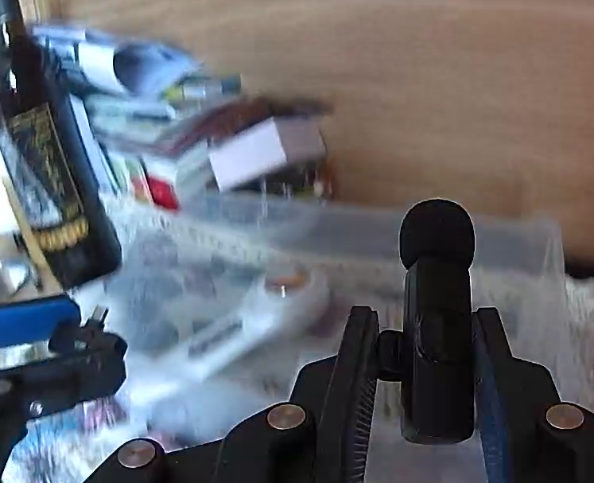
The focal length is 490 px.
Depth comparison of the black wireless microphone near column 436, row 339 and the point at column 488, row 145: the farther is the point at column 488, row 145.
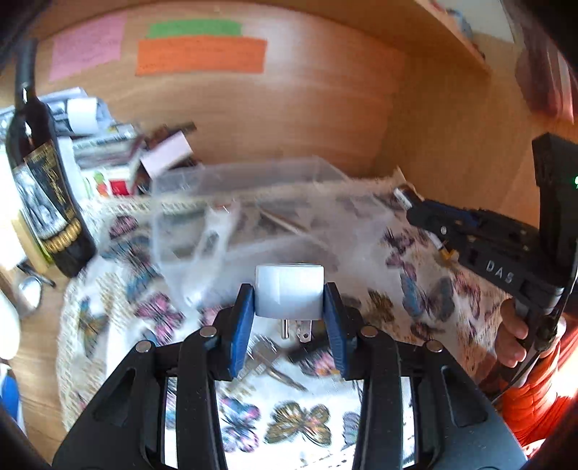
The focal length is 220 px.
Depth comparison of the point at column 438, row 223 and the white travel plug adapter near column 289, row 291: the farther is the point at column 438, row 223.
